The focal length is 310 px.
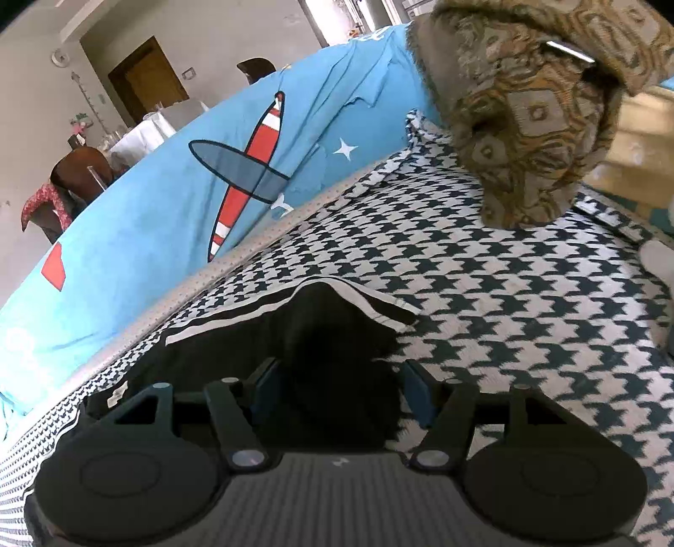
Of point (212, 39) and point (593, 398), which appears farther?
point (212, 39)

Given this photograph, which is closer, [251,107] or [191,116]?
[251,107]

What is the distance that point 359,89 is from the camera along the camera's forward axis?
31.3 cm

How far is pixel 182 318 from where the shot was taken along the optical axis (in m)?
0.316

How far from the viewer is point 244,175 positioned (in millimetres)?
329

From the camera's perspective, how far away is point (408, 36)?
0.860 feet

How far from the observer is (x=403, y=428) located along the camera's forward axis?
0.484 feet

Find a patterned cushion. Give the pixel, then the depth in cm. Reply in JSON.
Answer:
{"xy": [535, 118], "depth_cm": 12.7}

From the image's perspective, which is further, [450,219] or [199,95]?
[199,95]

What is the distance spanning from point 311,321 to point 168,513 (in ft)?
0.513

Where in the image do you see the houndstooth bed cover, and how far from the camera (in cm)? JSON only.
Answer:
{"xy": [527, 316], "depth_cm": 15.7}

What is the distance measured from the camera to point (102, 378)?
31.3cm

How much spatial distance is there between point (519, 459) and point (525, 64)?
184 mm

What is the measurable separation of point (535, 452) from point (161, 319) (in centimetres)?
37.8

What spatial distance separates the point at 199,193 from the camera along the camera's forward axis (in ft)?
1.066

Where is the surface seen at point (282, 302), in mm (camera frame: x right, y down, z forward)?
(-45, 8, 242)

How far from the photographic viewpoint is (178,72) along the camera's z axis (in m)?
2.781

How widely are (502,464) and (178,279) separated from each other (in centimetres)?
38.2

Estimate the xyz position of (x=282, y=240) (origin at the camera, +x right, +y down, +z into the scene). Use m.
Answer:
(-0.064, -0.057, 0.340)
